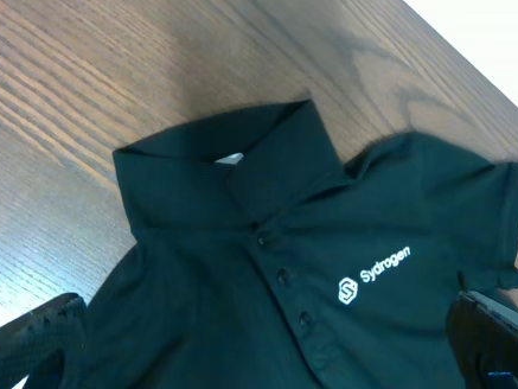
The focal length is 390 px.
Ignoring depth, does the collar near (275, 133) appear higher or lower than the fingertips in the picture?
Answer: higher
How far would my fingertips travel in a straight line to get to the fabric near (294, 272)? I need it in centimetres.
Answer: 26.4 centimeters
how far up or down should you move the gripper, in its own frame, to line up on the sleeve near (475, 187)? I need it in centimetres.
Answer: 13.0 centimeters down
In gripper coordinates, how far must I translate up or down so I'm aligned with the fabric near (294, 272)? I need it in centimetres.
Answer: 16.2 centimeters down
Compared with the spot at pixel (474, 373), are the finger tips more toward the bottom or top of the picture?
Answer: top
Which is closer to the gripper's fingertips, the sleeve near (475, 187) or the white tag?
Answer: the white tag
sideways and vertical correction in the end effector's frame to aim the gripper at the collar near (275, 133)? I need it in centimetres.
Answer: 0.5 centimeters right; 5.1 centimeters down
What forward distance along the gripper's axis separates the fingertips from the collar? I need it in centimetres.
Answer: 27.3 centimeters
